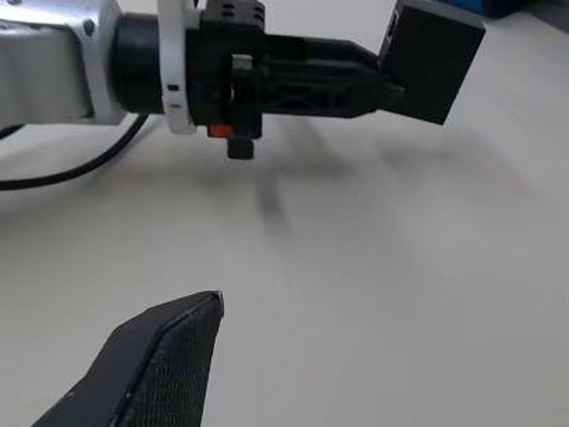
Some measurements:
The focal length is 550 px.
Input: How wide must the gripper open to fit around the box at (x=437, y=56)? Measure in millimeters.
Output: Around 47 millimeters
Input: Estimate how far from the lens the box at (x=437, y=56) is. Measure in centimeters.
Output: Around 28.3 centimeters
